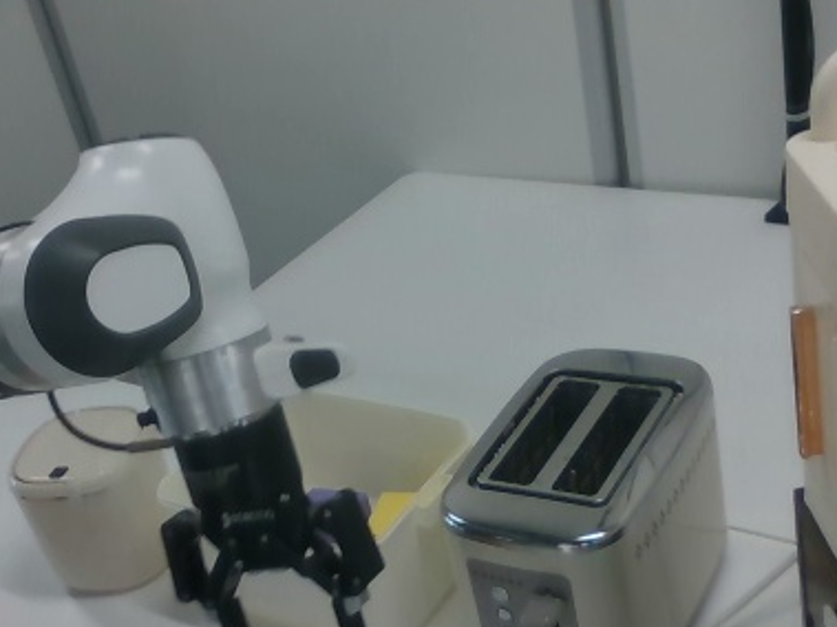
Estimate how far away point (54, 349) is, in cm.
72.2
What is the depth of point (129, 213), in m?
0.759
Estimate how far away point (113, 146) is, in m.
0.776
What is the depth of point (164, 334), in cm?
76.4
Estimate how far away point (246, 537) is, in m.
0.867
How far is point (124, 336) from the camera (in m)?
0.732
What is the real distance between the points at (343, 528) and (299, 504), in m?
0.036
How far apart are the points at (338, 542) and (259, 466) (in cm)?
6.8
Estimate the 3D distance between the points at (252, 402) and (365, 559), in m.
0.127
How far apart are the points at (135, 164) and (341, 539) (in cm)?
25.8
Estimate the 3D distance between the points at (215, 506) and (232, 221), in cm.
17.6
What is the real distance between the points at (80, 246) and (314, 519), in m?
0.234
